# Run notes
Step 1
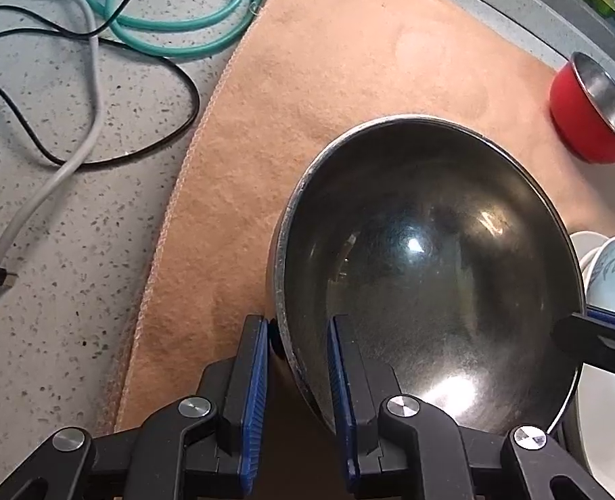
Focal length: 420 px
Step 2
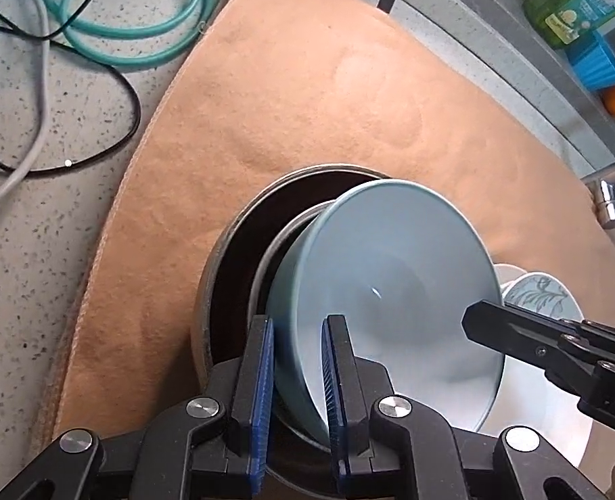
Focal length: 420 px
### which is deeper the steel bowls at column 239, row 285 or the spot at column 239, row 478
Looks like the steel bowls at column 239, row 285.

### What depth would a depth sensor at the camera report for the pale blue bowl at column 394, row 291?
Roughly 0.172 m from the viewpoint.

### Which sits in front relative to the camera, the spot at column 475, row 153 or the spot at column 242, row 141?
The spot at column 242, row 141 is in front.

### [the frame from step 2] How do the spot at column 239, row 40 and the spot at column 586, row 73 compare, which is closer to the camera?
The spot at column 239, row 40 is nearer.

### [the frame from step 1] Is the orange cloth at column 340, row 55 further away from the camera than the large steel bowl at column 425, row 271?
yes

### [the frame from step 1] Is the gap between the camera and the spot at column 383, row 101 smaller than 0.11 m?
no

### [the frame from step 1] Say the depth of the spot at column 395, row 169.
Somewhere near 0.174 m.

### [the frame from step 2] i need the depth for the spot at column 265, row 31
0.270 m, roughly.

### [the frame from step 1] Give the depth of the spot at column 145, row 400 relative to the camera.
The depth is 0.154 m.

